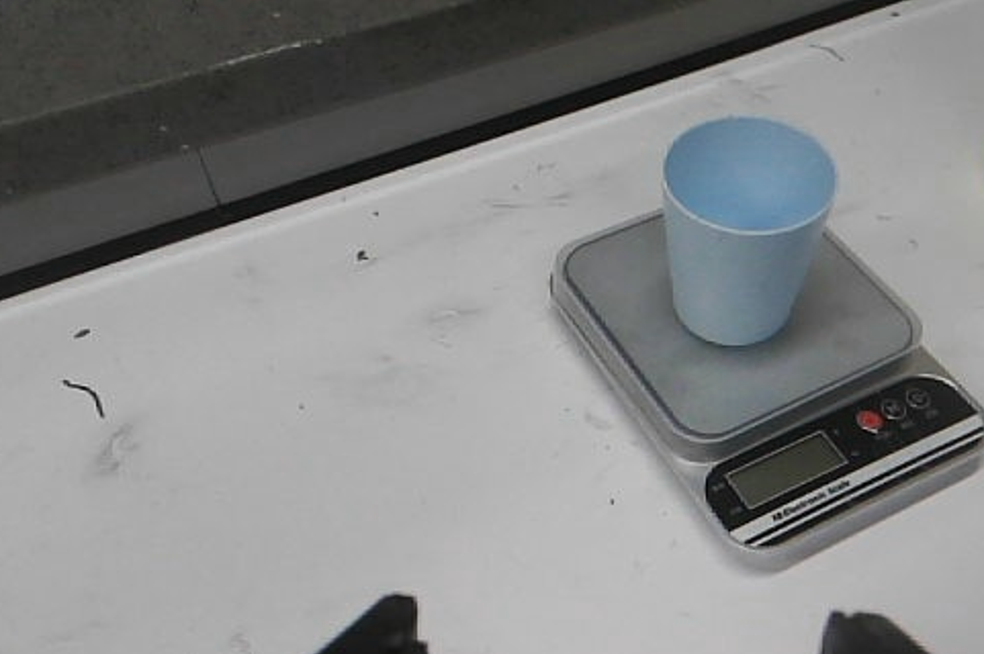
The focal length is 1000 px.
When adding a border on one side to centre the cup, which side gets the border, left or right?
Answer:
right
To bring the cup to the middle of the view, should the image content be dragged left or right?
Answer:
left
